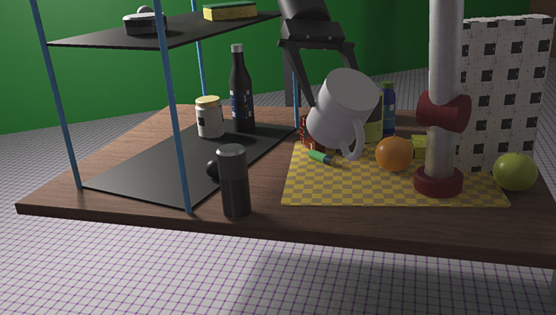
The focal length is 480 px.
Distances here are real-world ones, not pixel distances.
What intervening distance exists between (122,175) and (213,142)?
0.26 meters

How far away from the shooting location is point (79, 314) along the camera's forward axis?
1.56 m

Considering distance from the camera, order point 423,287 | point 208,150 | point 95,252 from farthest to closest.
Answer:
point 95,252
point 423,287
point 208,150

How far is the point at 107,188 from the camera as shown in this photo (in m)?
1.02

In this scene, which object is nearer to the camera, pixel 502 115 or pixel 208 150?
pixel 502 115

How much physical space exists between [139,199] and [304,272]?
875 millimetres

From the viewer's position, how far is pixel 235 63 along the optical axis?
1.23 metres

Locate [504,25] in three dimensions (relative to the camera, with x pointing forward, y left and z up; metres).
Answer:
(0.875, -0.417, 0.242)

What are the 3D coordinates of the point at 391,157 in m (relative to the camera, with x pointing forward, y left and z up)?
(0.980, -0.234, -0.001)

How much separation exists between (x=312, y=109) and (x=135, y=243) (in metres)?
1.51

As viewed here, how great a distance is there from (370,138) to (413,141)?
0.362 feet

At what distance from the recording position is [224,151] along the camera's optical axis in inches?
32.73

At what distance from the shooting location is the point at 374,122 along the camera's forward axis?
3.758ft

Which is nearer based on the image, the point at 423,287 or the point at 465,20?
the point at 465,20

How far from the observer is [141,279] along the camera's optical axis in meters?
1.71

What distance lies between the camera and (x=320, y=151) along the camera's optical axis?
113.2cm

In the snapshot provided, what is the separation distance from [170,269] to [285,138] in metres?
0.81

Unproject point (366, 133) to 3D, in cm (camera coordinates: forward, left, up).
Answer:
(115.4, -21.4, 5.8)

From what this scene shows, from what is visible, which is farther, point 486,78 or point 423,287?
point 423,287

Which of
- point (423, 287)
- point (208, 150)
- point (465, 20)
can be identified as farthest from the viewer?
point (423, 287)

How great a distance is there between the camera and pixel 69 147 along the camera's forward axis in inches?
39.48

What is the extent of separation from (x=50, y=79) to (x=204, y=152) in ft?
1.25

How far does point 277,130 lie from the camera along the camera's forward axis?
1.29 m
